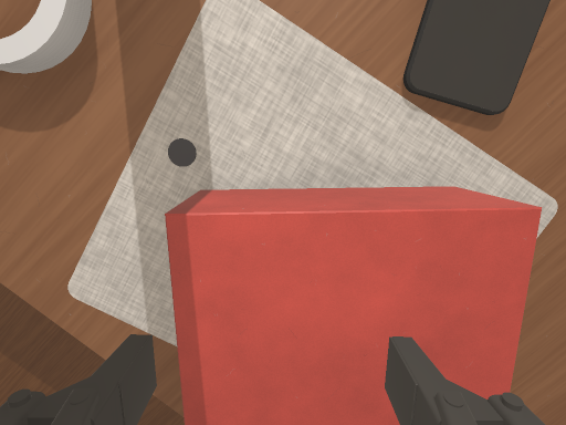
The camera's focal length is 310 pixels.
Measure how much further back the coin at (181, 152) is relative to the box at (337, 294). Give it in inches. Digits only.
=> 2.2
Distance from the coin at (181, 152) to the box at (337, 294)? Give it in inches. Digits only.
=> 5.6
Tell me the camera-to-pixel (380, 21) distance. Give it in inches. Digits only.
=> 8.2
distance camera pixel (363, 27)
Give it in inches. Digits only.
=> 8.2
